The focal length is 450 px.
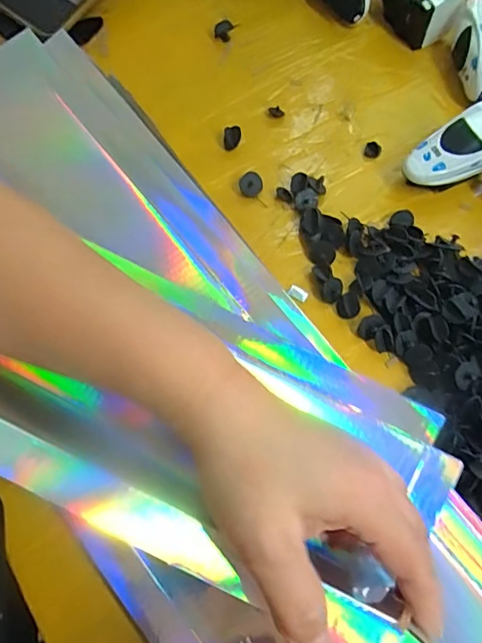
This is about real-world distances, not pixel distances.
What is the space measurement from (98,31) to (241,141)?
0.530 feet

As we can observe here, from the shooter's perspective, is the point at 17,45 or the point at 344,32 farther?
the point at 344,32

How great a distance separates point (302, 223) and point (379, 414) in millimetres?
150

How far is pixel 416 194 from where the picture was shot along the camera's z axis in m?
0.347

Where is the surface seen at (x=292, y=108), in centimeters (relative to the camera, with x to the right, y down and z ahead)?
(4.2, -17.1, 37.4)

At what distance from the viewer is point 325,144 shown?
359mm

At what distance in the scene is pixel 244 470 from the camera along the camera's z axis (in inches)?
6.85

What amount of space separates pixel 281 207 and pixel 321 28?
0.179m

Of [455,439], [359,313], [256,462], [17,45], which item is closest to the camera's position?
[256,462]

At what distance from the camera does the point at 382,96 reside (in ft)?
1.243

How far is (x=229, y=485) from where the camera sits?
173 millimetres

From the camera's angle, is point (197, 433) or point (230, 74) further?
point (230, 74)

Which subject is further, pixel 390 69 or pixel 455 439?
pixel 390 69

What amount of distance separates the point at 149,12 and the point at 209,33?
5.2cm

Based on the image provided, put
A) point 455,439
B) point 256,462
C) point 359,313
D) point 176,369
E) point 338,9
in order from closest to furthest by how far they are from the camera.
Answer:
1. point 256,462
2. point 176,369
3. point 455,439
4. point 359,313
5. point 338,9

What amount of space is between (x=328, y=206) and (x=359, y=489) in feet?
0.740

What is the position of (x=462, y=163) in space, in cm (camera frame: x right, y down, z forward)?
(15.7, -11.1, 32.2)

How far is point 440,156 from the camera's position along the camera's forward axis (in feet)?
1.060

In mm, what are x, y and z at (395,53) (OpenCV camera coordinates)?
(132, -229, 398)

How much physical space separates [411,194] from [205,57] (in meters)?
0.203

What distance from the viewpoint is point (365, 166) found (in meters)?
0.355

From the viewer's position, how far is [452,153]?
0.321m

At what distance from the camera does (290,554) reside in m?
0.165
